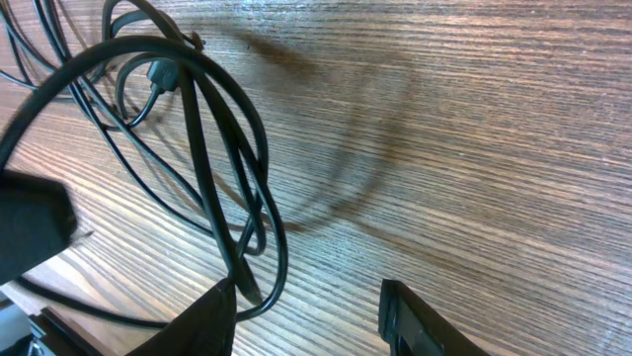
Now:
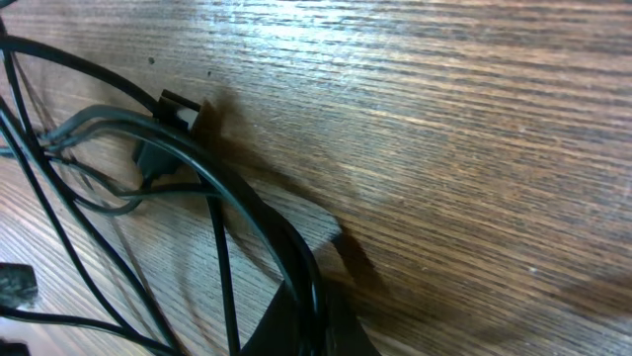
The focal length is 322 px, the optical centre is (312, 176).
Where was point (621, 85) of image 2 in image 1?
[496, 34]
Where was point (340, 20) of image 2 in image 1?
[337, 5]
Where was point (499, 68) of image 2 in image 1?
[432, 29]
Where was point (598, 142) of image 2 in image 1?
[488, 68]
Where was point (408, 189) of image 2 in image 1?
[384, 113]
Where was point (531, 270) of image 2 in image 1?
[461, 156]
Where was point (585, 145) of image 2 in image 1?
[482, 71]
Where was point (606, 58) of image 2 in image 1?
[487, 19]
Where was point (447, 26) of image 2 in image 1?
[402, 5]
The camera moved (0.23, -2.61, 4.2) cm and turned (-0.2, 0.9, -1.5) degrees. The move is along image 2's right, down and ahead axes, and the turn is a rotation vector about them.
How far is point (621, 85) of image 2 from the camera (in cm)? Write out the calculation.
Same point in image 1: (496, 34)
Lens distortion: small
Corrected for the turn = (496, 34) rotated by (0.2, -0.9, 1.5) degrees = (493, 39)
Parallax in x = 493 - 621 = -128 px
Pixels from centre = 493 - 312 = 181 px
Depth = (focal length × move right - pixels from centre × move ahead) / parallax = (322 × 0.23 - 181 × 4.2) / (-128) = (74.06 - 760.2) / (-128) = -686.14 / (-128) = 5.4 cm
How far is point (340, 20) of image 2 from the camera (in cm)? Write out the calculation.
Same point in image 1: (337, 5)
Lens distortion: small
Corrected for the turn = (337, 5) rotated by (0.2, -0.9, 1.5) degrees = (336, 4)
Parallax in y = 4 - 20 = -16 px
Pixels from centre = 4 - 176 = -172 px
Depth = (focal length × move down - pixels from centre × move ahead) / parallax = (322 × (-2.61) - (-172) × 4.2) / (-16) = (-840.42 - (-722.4)) / (-16) = -118.02 / (-16) = 7.4 cm
